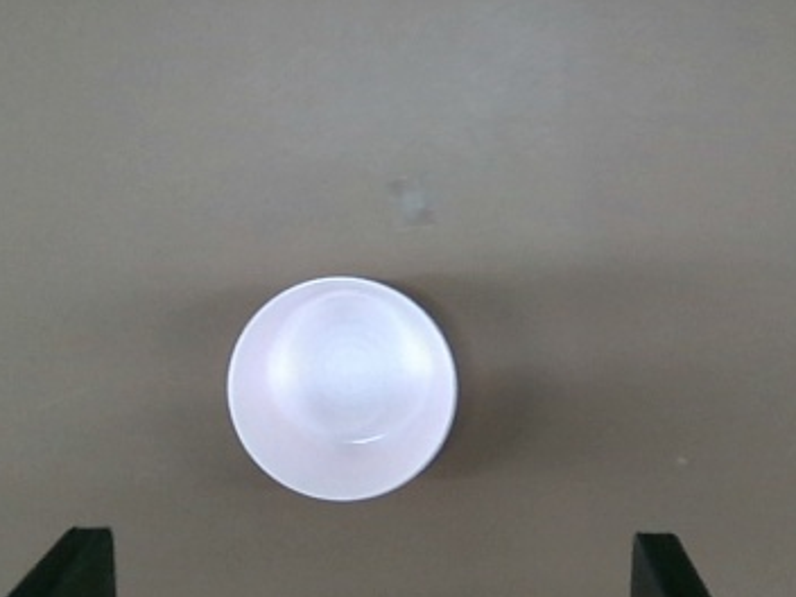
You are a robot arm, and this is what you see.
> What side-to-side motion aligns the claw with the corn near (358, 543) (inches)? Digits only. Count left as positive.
no corn in view
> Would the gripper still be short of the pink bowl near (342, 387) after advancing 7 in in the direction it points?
yes
